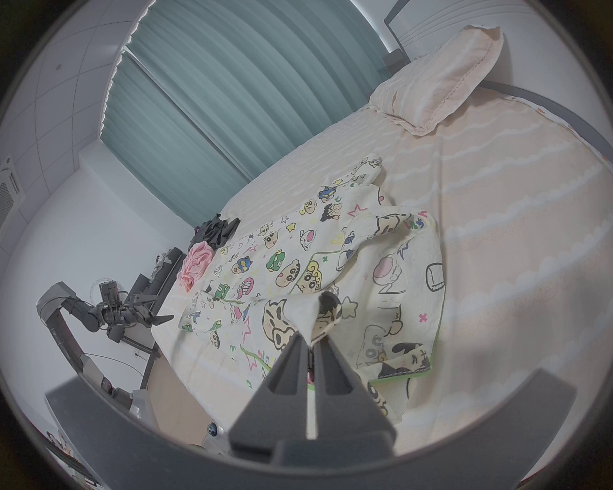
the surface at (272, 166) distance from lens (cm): 128.5
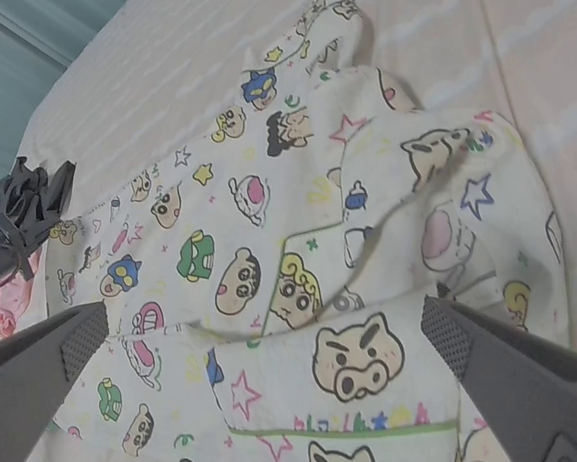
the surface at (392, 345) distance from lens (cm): 16.0
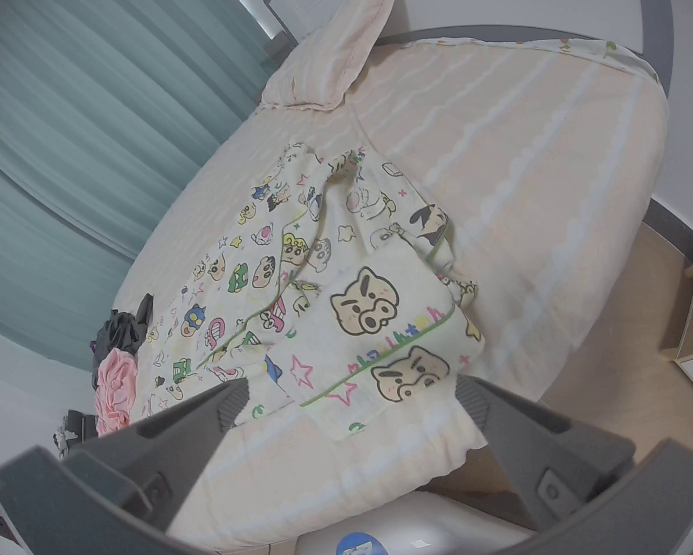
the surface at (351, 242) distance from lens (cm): 22.8
